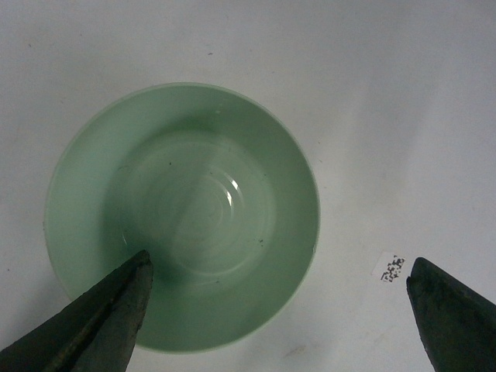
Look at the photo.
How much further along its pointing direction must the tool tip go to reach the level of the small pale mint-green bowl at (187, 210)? Approx. 7.3 cm.
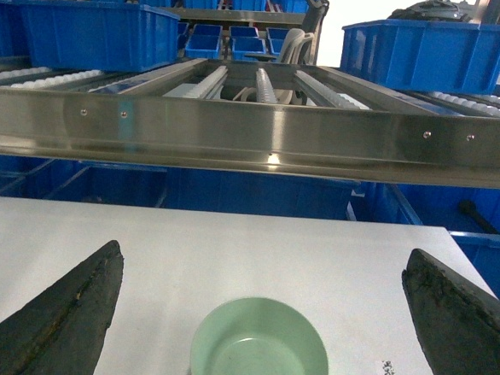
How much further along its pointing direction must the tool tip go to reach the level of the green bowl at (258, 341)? Approx. 14.0 cm.
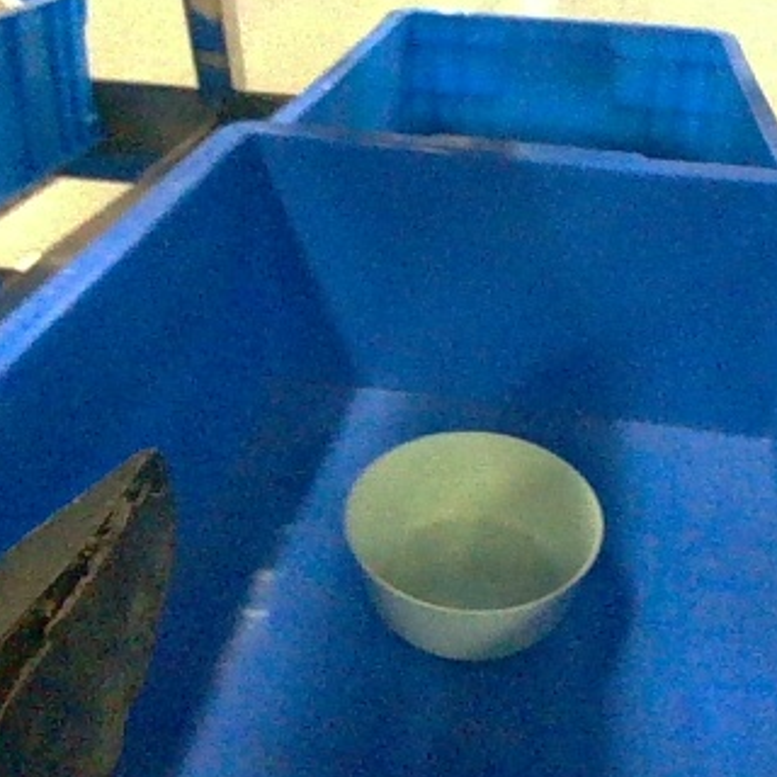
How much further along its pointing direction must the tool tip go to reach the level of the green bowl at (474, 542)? Approx. 28.5 cm.
